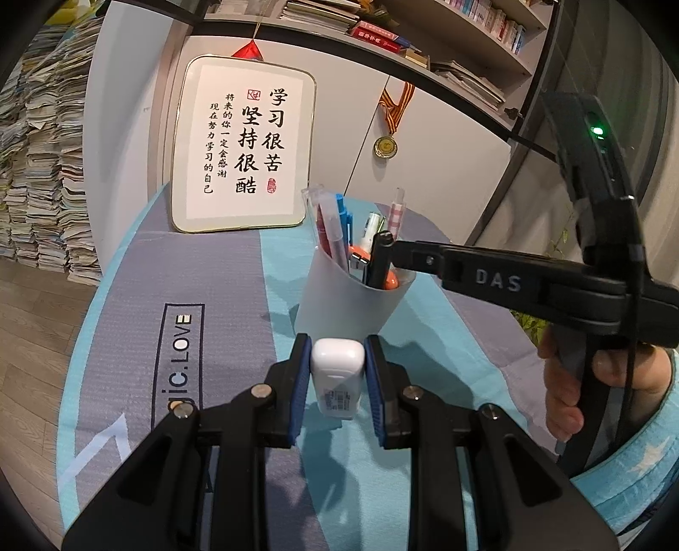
In this picture, how far from the camera is pixel <231, 286>?
Options: 11.4 centimeters | 24.6 centimeters
Answer:
24.6 centimeters
Which object, pixel <316, 327> or pixel <224, 263>, has more distance to the camera?
Options: pixel <224, 263> | pixel <316, 327>
Answer:
pixel <224, 263>
Work out whether pixel <349, 443> or pixel <501, 258> is the more distant one.
Options: pixel <501, 258> | pixel <349, 443>
Answer:
pixel <349, 443>
